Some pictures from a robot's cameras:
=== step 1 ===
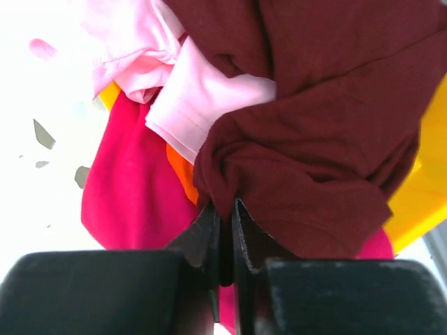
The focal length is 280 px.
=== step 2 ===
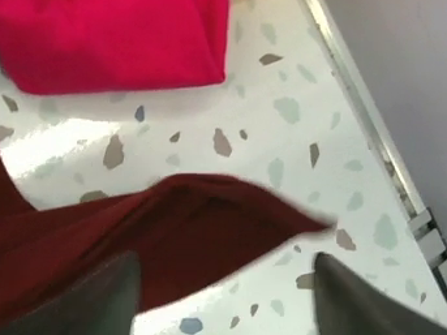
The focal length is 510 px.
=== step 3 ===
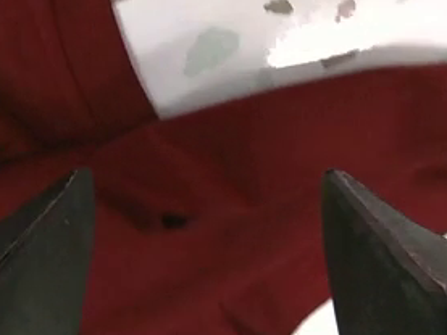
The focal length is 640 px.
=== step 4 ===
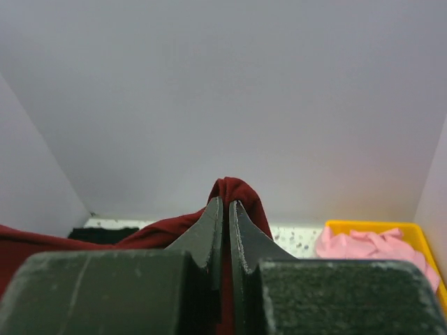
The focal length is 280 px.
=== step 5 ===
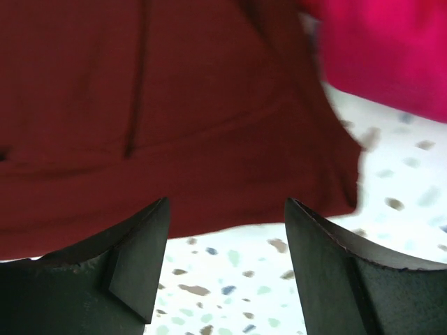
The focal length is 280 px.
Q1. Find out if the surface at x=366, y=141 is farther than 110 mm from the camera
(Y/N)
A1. Y

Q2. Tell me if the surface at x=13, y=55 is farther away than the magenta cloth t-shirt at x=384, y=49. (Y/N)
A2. Y

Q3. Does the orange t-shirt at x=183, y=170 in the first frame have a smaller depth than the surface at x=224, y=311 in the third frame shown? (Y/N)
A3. Y

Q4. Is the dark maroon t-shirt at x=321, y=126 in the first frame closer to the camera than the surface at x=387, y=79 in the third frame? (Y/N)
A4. Y

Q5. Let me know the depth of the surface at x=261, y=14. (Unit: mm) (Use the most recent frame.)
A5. about 171 mm

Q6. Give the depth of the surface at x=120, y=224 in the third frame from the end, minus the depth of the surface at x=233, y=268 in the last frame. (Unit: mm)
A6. -65 mm

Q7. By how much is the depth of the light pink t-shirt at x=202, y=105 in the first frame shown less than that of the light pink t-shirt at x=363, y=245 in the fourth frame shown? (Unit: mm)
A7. 583 mm

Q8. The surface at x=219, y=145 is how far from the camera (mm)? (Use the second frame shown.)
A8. about 361 mm

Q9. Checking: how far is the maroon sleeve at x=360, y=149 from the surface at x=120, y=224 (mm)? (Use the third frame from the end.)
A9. about 77 mm

